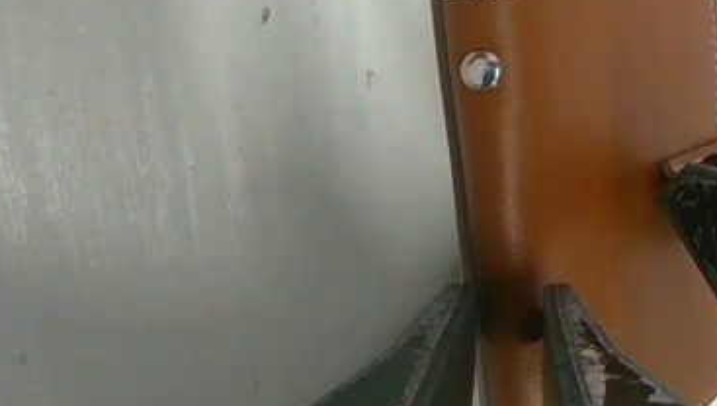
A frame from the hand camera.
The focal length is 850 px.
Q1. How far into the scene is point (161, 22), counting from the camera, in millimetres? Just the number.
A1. 112

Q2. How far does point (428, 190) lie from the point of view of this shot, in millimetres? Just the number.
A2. 145

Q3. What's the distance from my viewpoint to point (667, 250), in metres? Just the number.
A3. 0.170

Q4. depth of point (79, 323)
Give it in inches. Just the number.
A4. 4.3

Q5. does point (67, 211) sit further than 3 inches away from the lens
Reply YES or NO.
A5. YES

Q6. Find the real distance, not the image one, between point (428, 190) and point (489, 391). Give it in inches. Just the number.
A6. 1.6

